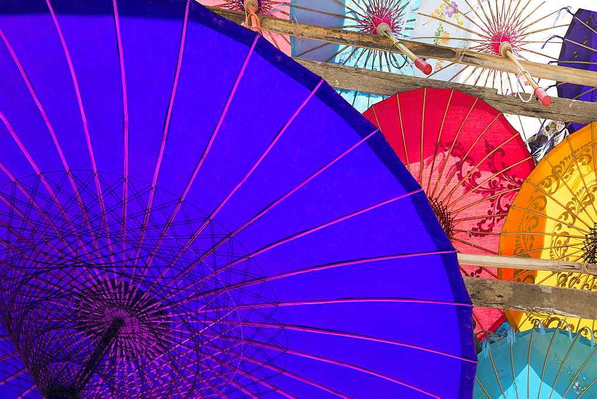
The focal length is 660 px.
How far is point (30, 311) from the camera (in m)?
1.20
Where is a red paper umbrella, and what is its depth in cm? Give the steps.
Location: (459, 167)
Opposite edges: (423, 88), (504, 319)
Size in pixels = √((504 − 423)² + (319 − 88)²) = 245 px
True size ≈ 75.8 cm
Distance from the camera = focal length × true size / size in pixels = 660 × 75.8 / 245 = 204.2 cm
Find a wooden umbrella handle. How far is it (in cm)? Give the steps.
Location: (527, 76)
Opposite edges: (501, 42), (548, 104)
Size in pixels = √((548 − 501)² + (104 − 42)²) = 78 px
True size ≈ 21.6 cm
Distance from the camera = focal length × true size / size in pixels = 660 × 21.6 / 78 = 182.8 cm
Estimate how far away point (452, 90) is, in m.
2.04
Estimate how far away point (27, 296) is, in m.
1.19
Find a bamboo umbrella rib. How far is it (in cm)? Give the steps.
Location: (439, 140)
Opposite edges: (427, 191), (451, 90)
Size in pixels = √((451 − 427)² + (191 − 90)²) = 104 px
True size ≈ 32.2 cm
Distance from the camera = focal length × true size / size in pixels = 660 × 32.2 / 104 = 204.3 cm
